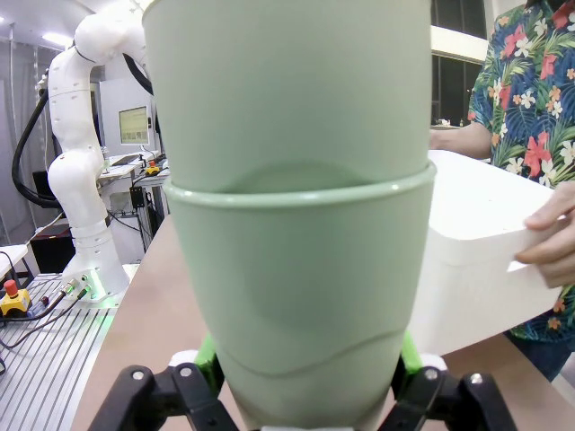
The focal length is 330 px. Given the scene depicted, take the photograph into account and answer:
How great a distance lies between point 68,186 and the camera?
2.032 feet

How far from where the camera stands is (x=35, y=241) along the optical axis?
1802 mm

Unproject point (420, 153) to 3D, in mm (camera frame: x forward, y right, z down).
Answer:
(61, 27, -15)

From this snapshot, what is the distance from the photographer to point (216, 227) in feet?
0.20

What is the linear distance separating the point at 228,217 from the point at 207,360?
0.198 feet

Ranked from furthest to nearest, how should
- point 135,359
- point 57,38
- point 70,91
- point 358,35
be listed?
point 57,38 → point 70,91 → point 135,359 → point 358,35

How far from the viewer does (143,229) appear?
2319 mm

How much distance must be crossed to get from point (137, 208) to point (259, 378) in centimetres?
246.0

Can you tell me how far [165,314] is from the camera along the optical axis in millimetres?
499

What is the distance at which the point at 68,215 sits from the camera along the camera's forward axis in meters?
0.67

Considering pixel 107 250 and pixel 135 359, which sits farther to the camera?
pixel 107 250

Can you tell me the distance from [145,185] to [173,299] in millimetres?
1861

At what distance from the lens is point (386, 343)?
0.261 feet

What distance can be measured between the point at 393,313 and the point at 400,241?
0.069ft

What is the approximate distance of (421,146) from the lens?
61mm

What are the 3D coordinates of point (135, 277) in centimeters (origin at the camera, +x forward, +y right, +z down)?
(61.1, -31.5, 10.5)

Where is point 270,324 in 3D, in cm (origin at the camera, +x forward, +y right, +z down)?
(6.9, -0.4, 2.2)

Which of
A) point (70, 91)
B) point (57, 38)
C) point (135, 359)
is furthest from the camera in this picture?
point (57, 38)

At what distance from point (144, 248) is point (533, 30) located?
256.3 cm

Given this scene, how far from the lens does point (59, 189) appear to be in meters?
0.61

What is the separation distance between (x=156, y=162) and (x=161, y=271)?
223.5 cm

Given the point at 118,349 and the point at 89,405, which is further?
the point at 118,349
